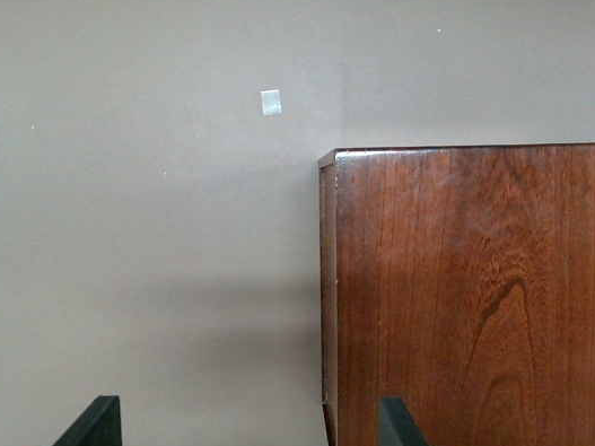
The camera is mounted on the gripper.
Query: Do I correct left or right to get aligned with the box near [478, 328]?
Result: right
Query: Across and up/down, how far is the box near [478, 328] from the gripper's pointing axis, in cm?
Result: 18.5 right, 3.2 down
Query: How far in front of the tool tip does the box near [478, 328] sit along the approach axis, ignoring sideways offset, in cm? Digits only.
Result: 21.5
